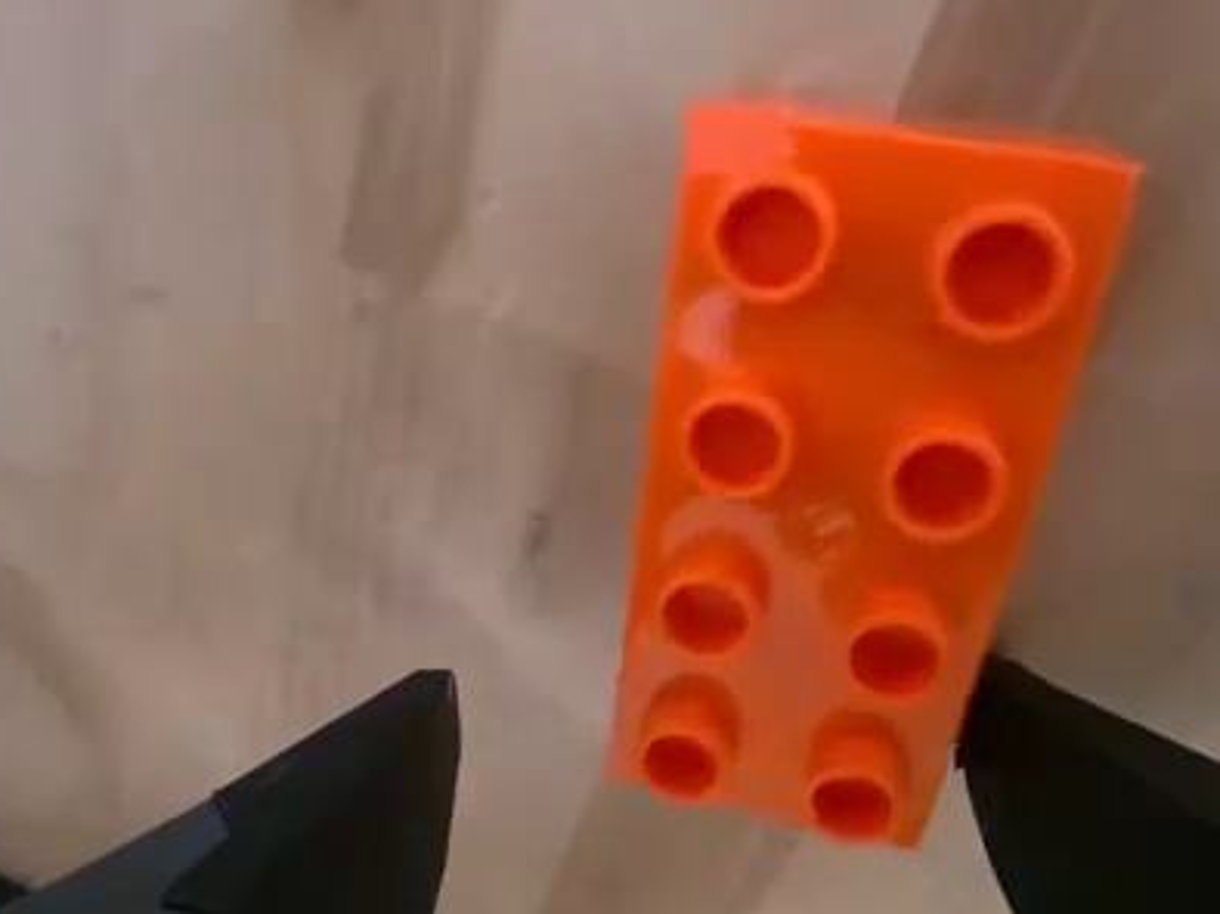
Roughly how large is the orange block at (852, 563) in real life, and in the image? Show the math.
Real size: about 6.1 cm
Endpoints: (814, 826), (916, 130)
Apparent size = sqrt((916 - 814)^2 + (826 - 130)^2) = 703 px
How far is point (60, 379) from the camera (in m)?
0.128
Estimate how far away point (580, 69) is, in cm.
9.8
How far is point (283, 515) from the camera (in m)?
0.130
